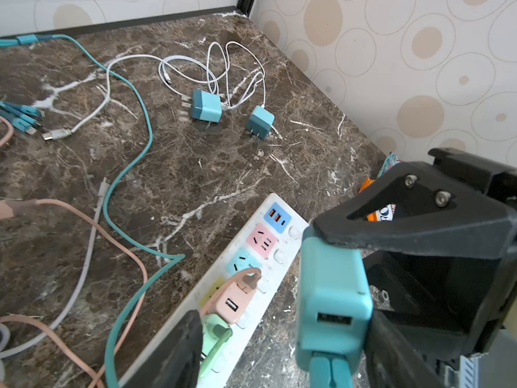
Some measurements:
> If someone viewed this photo upside down, would the white power strip at pixel (289, 223) look higher than the teal charger plug at pixel (205, 110) to them?
yes
> In a horizontally flipped copy of this photo, which side would the white power strip at pixel (289, 223) be on compared with the teal charger plug at pixel (205, 110), right or left?
left
> Packing a shelf left to right in the order shown in the photo, does the teal charger plug at pixel (205, 110) go in before or after the white power strip at pixel (289, 223)?
before
> Cropping away the upper part of the picture bit by bit, which of the teal charger plug at pixel (205, 110) or the white power strip at pixel (289, 223) is the last to remain?
the white power strip
